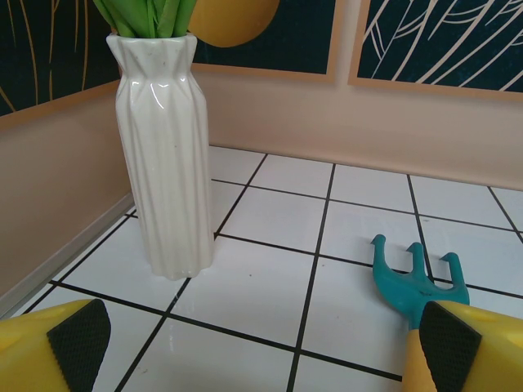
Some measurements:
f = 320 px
Ignoring left-right and up-down, how far ahead of the fingers along the gripper's axis is the vase (inches)? Roughly 5 inches
What's the straight-line gap from fingertip to the teal rake (inches)? Roughly 8 inches
How should I move, left or right, to get my gripper in line with the vase? Left
